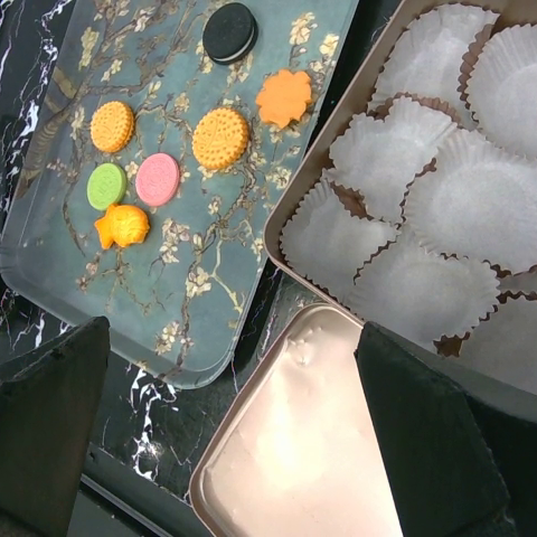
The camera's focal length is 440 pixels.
Moving straight along its axis, the tool tip reaches the level of the tray near x=173, y=293 after 13.8 cm.
Laterally, the orange flower cookie near x=220, y=139 lies away from the gripper tips by 0.7 cm left.
In this image, the depth of the black cookie near x=231, y=33 is roughly 34.6 cm.
To line up with the tray near x=173, y=293, the gripper must shift left.
Along the camera's viewing axis, the pink cookie near x=158, y=173 is 37.2 cm out.
The arm's lateral step to align the jaws with the pink cookie near x=158, y=173 is 6.1 cm left.
The remaining forward travel before the fingers are even with the orange flower cookie near x=220, y=139 is 21.6 cm.
